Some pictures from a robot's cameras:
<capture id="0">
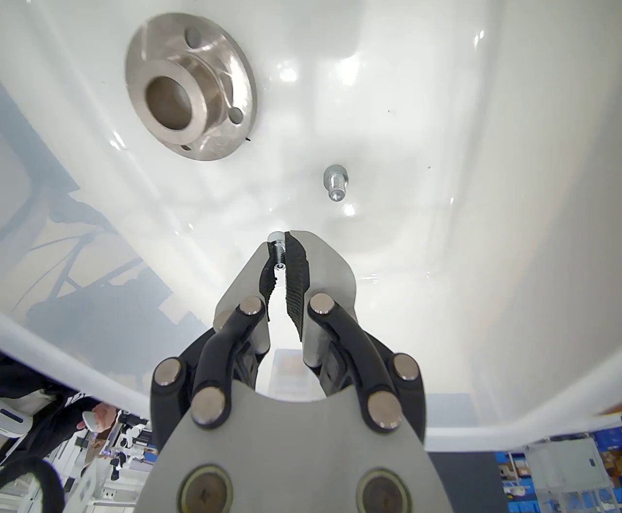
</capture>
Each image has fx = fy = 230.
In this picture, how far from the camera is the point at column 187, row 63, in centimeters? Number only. 7.9
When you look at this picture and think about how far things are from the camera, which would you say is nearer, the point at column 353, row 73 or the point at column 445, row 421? point at column 353, row 73
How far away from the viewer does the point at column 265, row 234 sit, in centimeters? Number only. 15.4
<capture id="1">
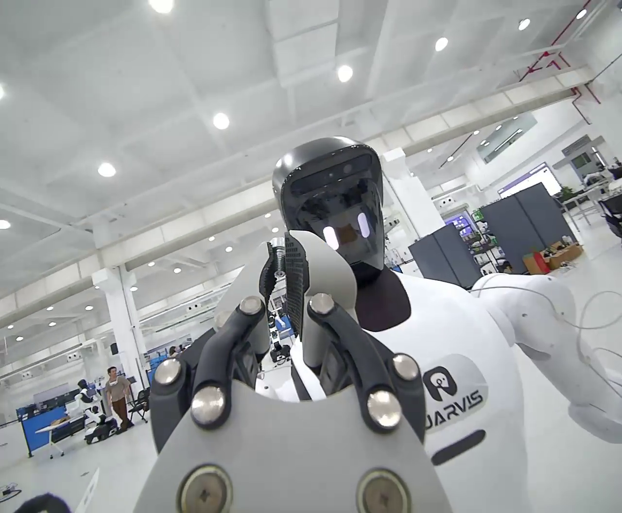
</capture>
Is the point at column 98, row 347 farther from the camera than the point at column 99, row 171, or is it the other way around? point at column 98, row 347
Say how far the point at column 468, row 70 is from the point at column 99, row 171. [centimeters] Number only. 730.7
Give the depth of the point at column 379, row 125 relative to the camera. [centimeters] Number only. 510.4
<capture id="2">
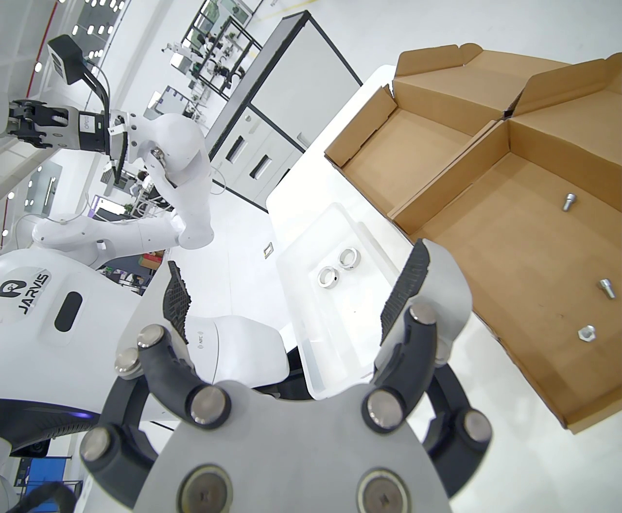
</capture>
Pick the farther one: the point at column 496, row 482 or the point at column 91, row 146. point at column 91, row 146
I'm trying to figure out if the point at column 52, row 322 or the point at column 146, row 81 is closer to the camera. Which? point at column 52, row 322
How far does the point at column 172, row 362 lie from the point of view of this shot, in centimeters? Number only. 7.0
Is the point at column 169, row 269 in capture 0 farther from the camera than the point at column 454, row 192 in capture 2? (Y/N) N
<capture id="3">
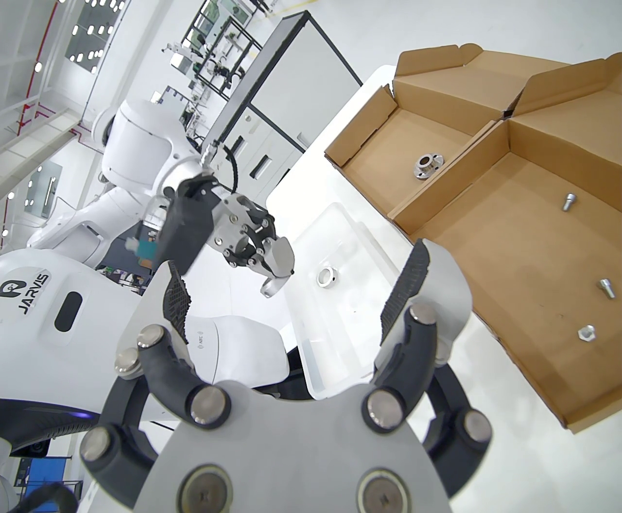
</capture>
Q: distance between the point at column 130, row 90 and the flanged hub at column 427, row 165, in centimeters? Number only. 674.3
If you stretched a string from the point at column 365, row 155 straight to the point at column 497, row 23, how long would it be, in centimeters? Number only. 164.4
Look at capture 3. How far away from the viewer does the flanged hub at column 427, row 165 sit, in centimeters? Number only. 42.6
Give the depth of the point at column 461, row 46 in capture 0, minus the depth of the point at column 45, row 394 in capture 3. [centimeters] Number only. -20.3
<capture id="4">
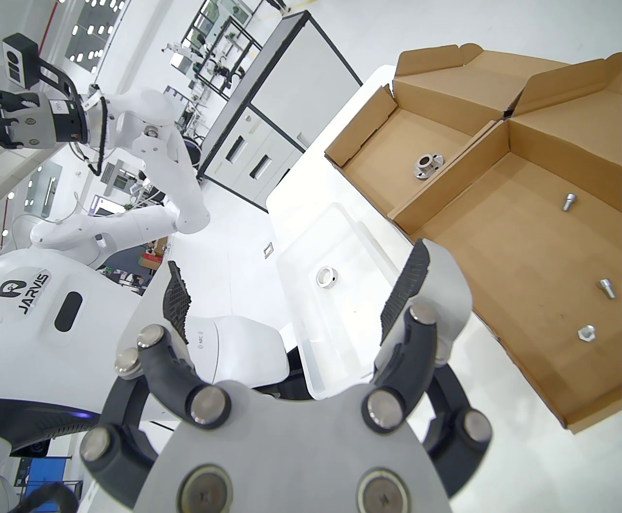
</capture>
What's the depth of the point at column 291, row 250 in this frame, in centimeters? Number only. 51.8
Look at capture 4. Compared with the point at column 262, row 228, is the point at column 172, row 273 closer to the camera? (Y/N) Y
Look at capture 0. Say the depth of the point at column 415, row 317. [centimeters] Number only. 20.2
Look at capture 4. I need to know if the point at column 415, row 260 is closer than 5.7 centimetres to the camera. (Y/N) N
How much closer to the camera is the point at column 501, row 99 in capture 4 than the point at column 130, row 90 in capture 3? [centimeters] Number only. 454.7
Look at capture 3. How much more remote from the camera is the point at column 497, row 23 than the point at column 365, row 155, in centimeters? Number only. 60.3
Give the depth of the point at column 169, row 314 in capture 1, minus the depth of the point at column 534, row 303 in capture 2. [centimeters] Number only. 615.2
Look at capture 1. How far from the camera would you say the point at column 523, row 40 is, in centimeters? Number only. 401.0
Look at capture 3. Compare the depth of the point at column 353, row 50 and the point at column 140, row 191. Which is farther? point at column 353, row 50
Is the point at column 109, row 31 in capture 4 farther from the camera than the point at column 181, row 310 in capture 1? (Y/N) N
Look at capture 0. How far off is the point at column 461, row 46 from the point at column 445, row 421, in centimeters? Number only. 16.6
